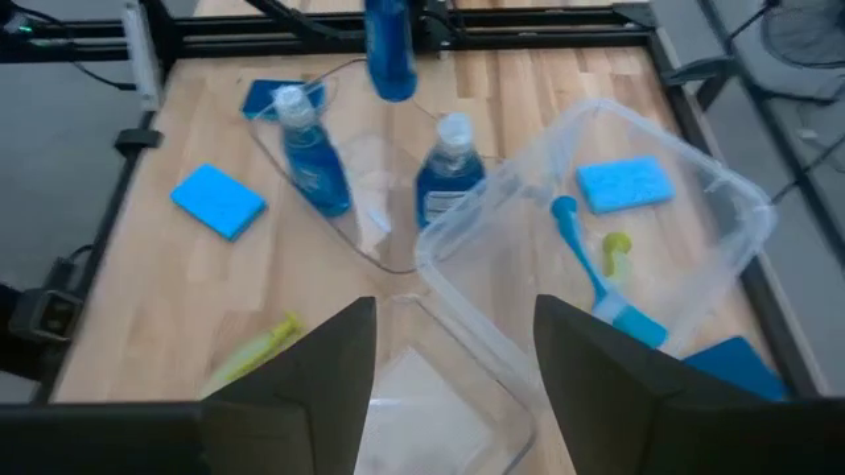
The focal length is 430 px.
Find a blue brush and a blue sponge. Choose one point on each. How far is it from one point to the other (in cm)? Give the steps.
Blue brush: at (614, 310), depth ≈ 29.3 cm
Blue sponge: at (626, 184), depth ≈ 52.0 cm
Offset in the image plane ≈ 16.7 cm
Depth offset = 52.0 − 29.3 = 22.7 cm
Total distance = √(offset in the image plane² + depth offset²) = √(16.7² + 22.7²) = 28.2 cm
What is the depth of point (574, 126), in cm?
40.4
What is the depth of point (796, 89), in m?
1.744
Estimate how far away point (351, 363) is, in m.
0.078
